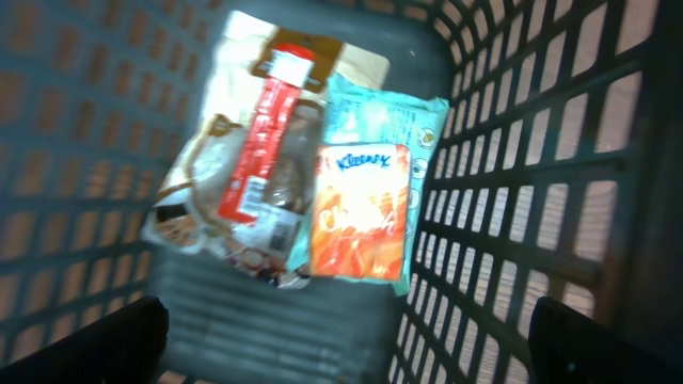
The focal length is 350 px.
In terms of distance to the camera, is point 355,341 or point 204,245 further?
point 355,341

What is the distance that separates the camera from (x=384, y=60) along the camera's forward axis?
0.32 meters

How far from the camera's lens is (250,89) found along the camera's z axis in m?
0.30

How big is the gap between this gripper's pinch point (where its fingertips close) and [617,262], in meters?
0.09

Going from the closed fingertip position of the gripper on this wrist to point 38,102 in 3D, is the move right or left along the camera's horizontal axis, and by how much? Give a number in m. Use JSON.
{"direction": "left", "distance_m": 0.163}

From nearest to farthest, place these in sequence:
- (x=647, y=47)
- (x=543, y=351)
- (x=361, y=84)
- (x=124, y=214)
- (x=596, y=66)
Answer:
(x=543, y=351)
(x=647, y=47)
(x=596, y=66)
(x=124, y=214)
(x=361, y=84)

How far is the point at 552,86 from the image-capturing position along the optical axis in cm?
15.5

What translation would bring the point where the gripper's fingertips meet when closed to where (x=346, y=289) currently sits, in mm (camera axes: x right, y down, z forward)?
(4, 56, 228)

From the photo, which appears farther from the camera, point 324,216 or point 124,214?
point 124,214

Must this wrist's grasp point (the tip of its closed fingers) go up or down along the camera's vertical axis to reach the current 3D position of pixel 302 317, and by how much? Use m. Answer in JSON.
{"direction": "down", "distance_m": 0.083}

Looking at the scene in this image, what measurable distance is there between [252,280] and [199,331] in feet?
0.87

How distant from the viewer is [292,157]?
30.2 cm

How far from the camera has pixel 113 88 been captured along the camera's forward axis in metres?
0.23

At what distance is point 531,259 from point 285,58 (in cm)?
24.9

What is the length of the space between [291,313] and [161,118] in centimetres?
20.5

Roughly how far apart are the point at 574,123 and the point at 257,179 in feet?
0.75

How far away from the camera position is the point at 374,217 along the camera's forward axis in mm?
192

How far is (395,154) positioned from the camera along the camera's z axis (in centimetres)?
19.2

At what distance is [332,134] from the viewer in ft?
0.70

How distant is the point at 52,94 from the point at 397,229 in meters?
0.21

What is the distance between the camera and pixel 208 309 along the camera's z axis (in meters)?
0.33

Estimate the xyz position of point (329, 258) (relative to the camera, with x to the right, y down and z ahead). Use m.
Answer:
(-0.008, 0.037, 0.193)

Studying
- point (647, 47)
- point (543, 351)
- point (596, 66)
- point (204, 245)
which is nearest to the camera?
point (543, 351)

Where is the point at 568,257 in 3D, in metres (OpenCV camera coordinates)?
(0.081, 0.023, 0.124)

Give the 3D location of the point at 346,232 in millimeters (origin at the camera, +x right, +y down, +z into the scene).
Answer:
(2, 22, 192)

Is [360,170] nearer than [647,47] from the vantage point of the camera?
No

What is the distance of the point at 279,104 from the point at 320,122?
0.127ft
